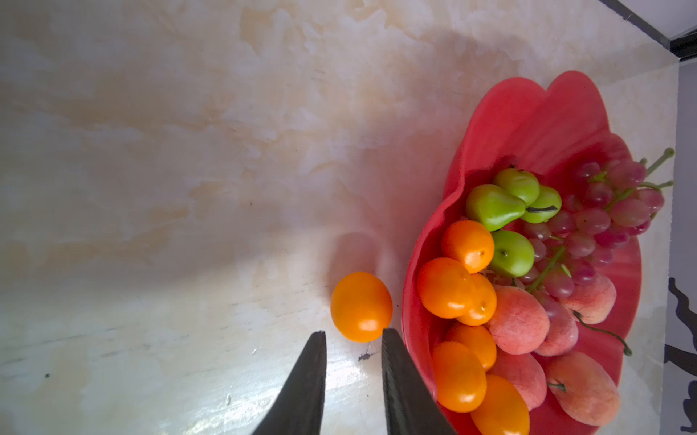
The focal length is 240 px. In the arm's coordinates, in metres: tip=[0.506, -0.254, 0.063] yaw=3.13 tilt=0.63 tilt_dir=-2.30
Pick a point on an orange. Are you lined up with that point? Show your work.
Orange: at (361, 301)
Spot straight below the gripper: (313, 304)
Error right in the picture ≈ 0.016 m
Error up in the picture ≈ 0.008 m
Picture right, in the arm's axes = (cos(yaw), sin(yaw)) = (cos(3.13), sin(3.13)) = (-1.000, 0.012)
Picture up, in the arm's axes = (-sin(yaw), cos(yaw)) = (-0.012, -1.000)
Move = error right × picture right + error up × picture up = 0.016 × (-1.000, 0.012) + 0.008 × (-0.012, -1.000) = (-0.016, -0.008) m
New position = tip + move = (0.506, -0.254) + (-0.016, -0.008) = (0.490, -0.262) m
Distance to move = √((-0.016)² + (-0.008)²) = 0.018 m
Lined up (within 0.02 m)? 0.018 < 0.02, so yes
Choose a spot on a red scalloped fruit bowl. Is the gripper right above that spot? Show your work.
Red scalloped fruit bowl: at (541, 130)
Spot straight below the gripper: (313, 304)
Error right in the picture ≈ 0.164 m
Error up in the picture ≈ 0.103 m
Picture right, in the arm's axes = (cos(yaw), sin(yaw)) = (cos(3.13), sin(3.13)) = (-1.000, 0.012)
Picture up, in the arm's axes = (-sin(yaw), cos(yaw)) = (-0.012, -1.000)
Move = error right × picture right + error up × picture up = 0.164 × (-1.000, 0.012) + 0.103 × (-0.012, -1.000) = (-0.165, -0.101) m
New position = tip + move = (0.506, -0.254) + (-0.165, -0.101) = (0.341, -0.355) m
Distance to move = √((-0.165)² + (-0.101)²) = 0.193 m
Lined up (within 0.02 m)? 0.193 ≥ 0.02, so no
